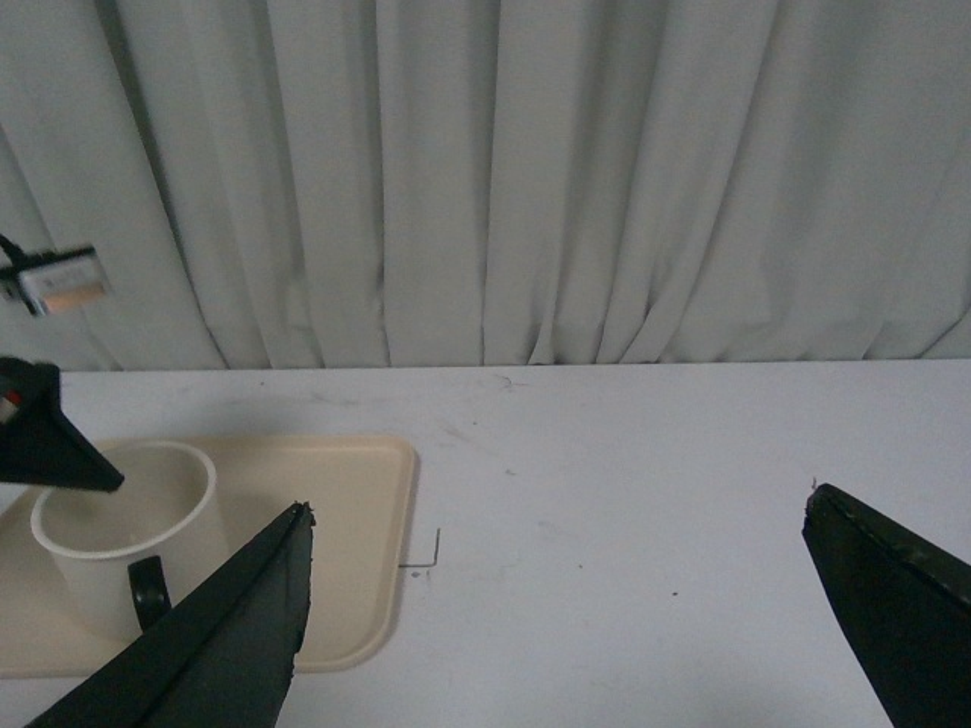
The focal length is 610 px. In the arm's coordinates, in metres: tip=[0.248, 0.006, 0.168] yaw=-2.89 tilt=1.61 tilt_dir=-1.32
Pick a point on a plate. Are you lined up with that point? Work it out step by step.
Plate: at (357, 530)
Going straight down, the gripper lands: below the picture
Gap right in the picture ≈ -0.110 m
Gap up in the picture ≈ 0.267 m
Picture right, in the arm's axes = (cos(yaw), sin(yaw)) = (cos(-2.89), sin(-2.89)) = (-0.969, -0.249)
Picture up, in the arm's axes = (-sin(yaw), cos(yaw)) = (0.249, -0.969)
Move = gap right × picture right + gap up × picture up = -0.110 × (-0.969, -0.249) + 0.267 × (0.249, -0.969) = (0.173, -0.231) m
Goal = tip + move = (0.248, 0.006) + (0.173, -0.231) = (0.421, -0.225) m
Length of the move = √(0.173² + (-0.231)²) = 0.289 m
Lined up (within 0.02 m)? 0.289 ≥ 0.02, so no
